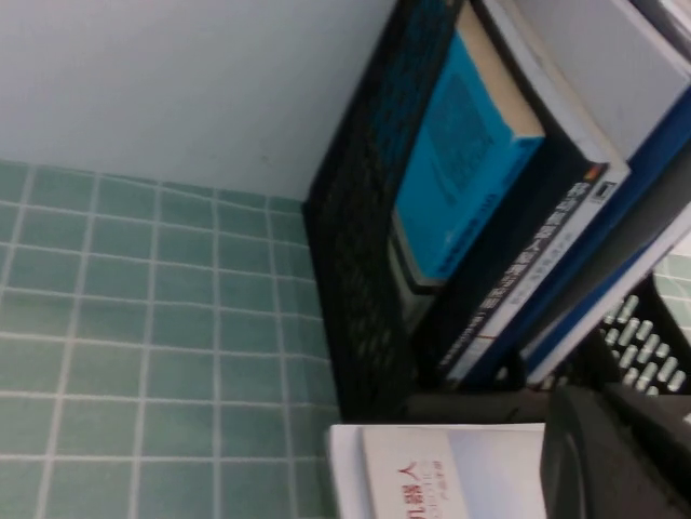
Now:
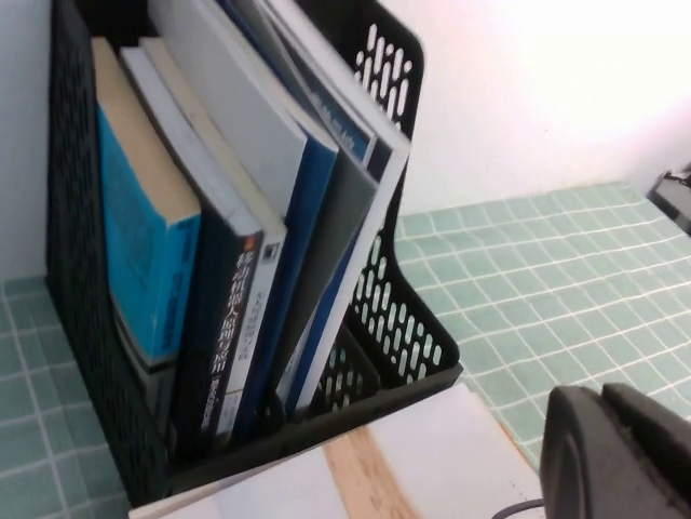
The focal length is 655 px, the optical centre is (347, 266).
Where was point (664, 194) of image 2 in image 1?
out of view
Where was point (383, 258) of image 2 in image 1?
hidden
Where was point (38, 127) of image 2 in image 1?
[358, 57]
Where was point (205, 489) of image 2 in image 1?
[434, 421]
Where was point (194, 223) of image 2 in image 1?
[533, 146]
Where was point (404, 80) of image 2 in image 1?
out of view
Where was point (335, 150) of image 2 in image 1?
out of view
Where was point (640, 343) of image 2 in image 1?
out of view
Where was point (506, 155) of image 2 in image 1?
out of view
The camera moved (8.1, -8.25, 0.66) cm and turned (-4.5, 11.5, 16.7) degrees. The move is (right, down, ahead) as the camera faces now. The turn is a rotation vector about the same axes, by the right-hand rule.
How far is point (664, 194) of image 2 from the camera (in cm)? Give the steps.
In image 1: out of view, so can't triangulate
Estimated depth ≈ 116.5 cm
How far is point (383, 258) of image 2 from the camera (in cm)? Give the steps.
In image 1: hidden, so can't triangulate
Estimated depth ≈ 60.9 cm
